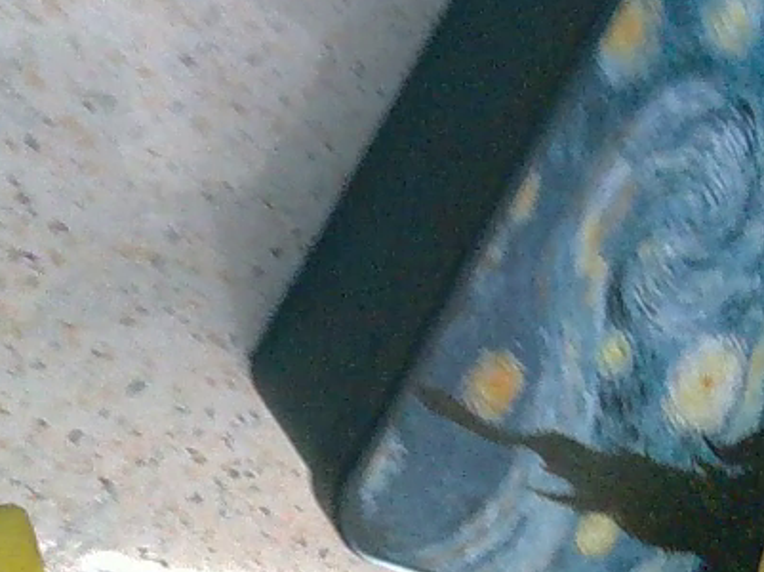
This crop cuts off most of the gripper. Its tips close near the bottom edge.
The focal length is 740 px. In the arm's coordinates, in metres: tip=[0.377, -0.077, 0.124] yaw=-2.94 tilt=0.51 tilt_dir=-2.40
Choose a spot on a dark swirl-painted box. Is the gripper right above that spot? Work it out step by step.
Dark swirl-painted box: pixel (597, 317)
Spot straight below the gripper: (212, 328)
Gap right in the picture ≈ 0.059 m
Gap up in the picture ≈ 0.014 m
Picture right, in the arm's axes = (cos(yaw), sin(yaw)) = (cos(-2.94), sin(-2.94)) = (-0.980, -0.200)
Picture up, in the arm's axes = (-sin(yaw), cos(yaw)) = (0.200, -0.980)
Move = gap right * picture right + gap up * picture up = 0.059 * (-0.980, -0.200) + 0.014 * (0.200, -0.980) = (-0.055, -0.026) m
New position = tip + move = (0.377, -0.077) + (-0.055, -0.026) = (0.322, -0.103) m
Length of the move = sqrt((-0.055)^2 + (-0.026)^2) = 0.061 m
Lined up (within 0.02 m)? 0.061 >= 0.02, so no
